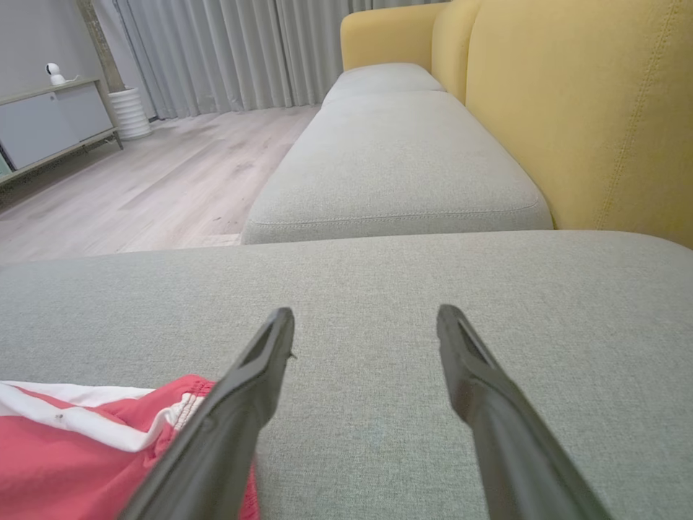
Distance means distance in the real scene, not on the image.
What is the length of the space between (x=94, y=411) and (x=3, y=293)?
1.168 ft

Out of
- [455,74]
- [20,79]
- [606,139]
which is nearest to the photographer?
[606,139]

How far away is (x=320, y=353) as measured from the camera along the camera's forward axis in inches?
11.18

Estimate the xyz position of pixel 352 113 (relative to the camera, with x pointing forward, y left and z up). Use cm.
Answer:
(116.9, -2.0, 46.5)

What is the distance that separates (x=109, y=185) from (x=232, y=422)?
2441 mm

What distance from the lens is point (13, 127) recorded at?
1.96m

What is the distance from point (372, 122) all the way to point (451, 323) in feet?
3.27

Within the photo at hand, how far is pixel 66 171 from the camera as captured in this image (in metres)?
2.49

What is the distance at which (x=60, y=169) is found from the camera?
2544mm

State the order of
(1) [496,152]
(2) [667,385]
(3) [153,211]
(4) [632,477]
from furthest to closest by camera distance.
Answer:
(3) [153,211] → (1) [496,152] → (2) [667,385] → (4) [632,477]

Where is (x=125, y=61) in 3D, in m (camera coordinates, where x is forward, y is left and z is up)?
(3.367, 2.002, 1.792)

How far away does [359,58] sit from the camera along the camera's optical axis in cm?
257.0

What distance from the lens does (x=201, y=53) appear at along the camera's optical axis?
3.45m

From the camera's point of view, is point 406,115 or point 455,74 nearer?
point 406,115

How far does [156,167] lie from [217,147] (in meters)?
0.43

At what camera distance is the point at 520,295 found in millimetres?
325

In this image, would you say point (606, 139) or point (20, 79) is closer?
point (606, 139)

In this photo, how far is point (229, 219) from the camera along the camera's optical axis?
149.7 centimetres

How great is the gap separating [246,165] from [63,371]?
191.1 centimetres

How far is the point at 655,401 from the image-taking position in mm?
220

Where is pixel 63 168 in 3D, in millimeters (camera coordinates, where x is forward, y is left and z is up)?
(2574, 1992, 641)

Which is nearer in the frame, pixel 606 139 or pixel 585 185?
pixel 606 139

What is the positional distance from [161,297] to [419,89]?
144.9 cm
